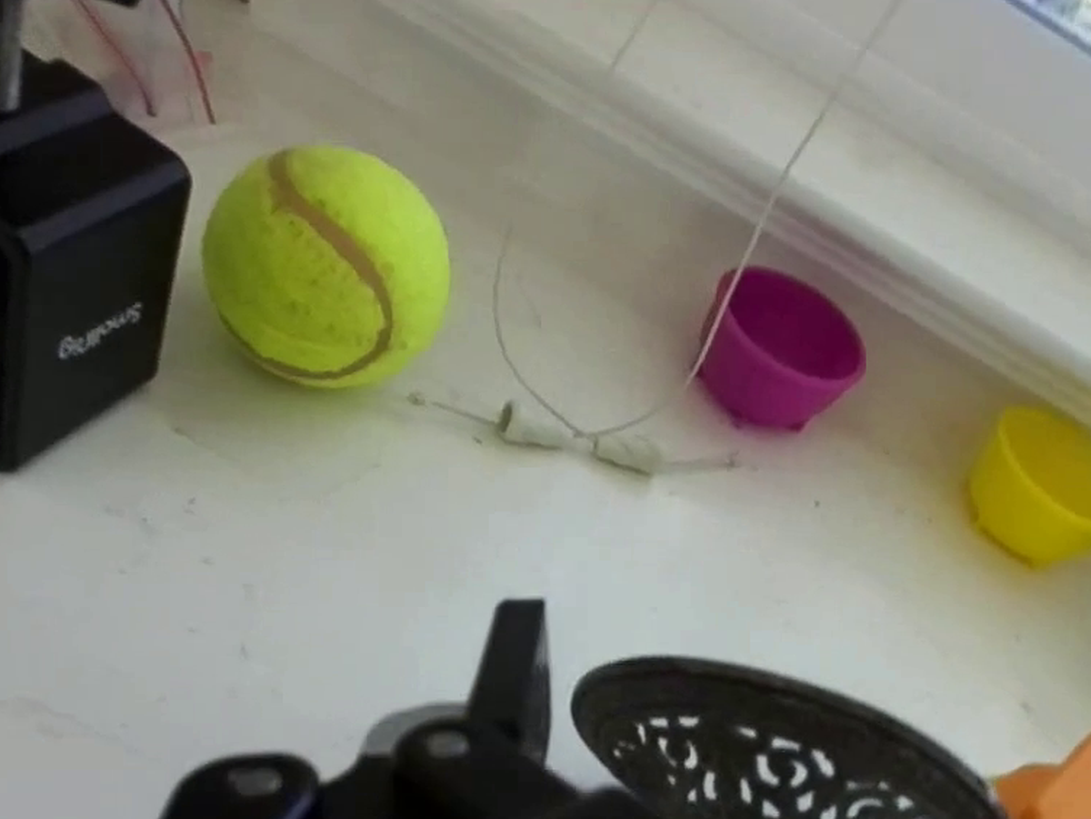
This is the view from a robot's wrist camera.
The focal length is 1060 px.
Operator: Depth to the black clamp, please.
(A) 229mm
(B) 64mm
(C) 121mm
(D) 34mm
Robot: (A) 229mm
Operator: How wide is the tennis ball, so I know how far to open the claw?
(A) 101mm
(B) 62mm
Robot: (B) 62mm
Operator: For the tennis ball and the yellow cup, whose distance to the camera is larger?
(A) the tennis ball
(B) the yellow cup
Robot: (B) the yellow cup
